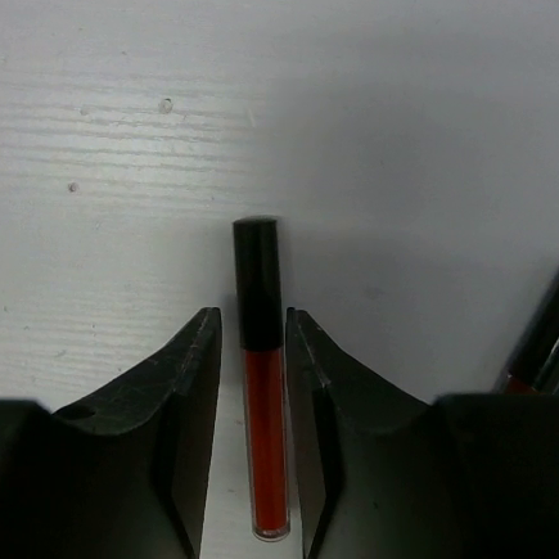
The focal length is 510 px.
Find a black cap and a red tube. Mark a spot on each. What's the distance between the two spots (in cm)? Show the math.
Black cap: at (260, 314), depth ≈ 14.7 cm
Red tube: at (262, 365), depth ≈ 15.0 cm
Difference across the image ≈ 1.6 cm
Depth difference = 15.0 − 14.7 = 0.3 cm
Total distance = √(difference across the image² + depth difference²) = √(1.6² + 0.3²) = 1.6 cm
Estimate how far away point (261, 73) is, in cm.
14.6
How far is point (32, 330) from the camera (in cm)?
16.3
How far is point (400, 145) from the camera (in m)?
0.148
